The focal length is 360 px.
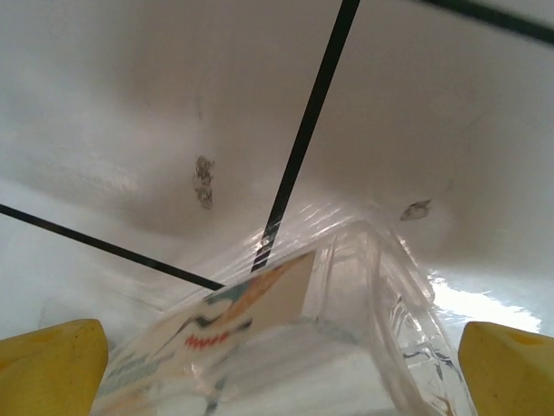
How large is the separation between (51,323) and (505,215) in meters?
0.169

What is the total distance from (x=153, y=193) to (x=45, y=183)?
0.038 metres

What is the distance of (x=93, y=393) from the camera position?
0.294 feet

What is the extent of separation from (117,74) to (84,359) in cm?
7.6

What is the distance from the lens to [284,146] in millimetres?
102

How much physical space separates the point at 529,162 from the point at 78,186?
13.4 centimetres

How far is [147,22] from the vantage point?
9.4cm

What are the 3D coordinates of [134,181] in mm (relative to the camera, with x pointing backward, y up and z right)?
(-114, 9, -45)

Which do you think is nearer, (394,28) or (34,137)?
(394,28)

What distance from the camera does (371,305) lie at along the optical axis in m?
0.117

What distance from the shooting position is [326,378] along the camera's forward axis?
12.9 centimetres

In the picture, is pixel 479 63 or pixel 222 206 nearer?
pixel 479 63

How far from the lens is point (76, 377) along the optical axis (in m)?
0.083

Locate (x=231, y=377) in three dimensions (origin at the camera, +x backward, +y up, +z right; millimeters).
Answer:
(-136, -64, -17)

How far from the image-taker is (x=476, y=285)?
0.109 meters

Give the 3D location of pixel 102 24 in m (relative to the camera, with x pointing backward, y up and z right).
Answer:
(-0.096, 0.050, -0.047)

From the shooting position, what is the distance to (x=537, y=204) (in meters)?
0.097

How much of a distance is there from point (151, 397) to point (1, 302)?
0.073 metres

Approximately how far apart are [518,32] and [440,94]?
21 millimetres

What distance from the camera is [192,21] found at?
0.304 feet
